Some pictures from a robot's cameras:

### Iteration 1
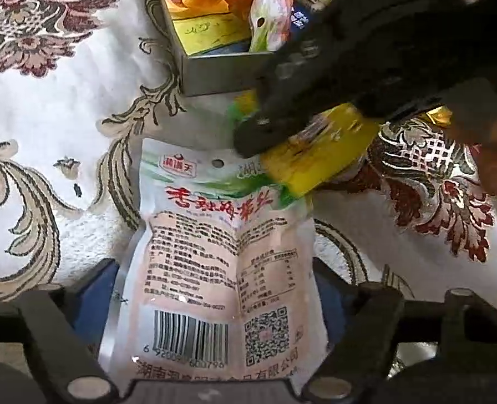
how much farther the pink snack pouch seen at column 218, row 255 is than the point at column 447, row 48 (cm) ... 5.6
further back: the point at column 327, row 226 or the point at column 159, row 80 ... point at column 159, row 80
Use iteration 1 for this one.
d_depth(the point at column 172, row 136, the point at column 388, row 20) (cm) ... 13.2
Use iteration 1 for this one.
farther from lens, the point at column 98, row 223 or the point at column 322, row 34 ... point at column 98, row 223

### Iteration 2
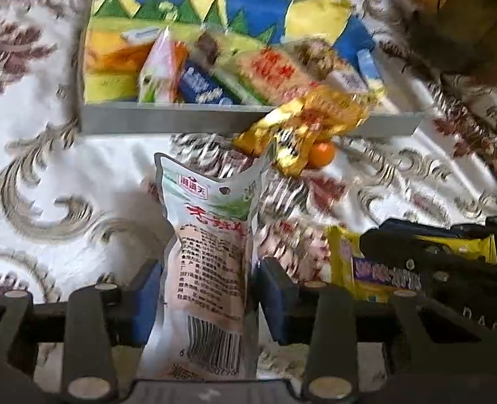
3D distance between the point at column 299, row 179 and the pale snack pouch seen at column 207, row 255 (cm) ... 16.7
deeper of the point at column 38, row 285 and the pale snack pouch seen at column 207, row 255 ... point at column 38, row 285
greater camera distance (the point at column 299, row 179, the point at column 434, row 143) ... point at column 434, row 143
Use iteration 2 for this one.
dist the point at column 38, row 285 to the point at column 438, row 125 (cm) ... 44.9
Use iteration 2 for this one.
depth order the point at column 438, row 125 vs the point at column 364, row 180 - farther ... point at column 438, row 125
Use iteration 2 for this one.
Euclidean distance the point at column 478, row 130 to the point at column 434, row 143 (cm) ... 6.1
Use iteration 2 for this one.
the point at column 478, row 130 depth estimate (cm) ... 43.8
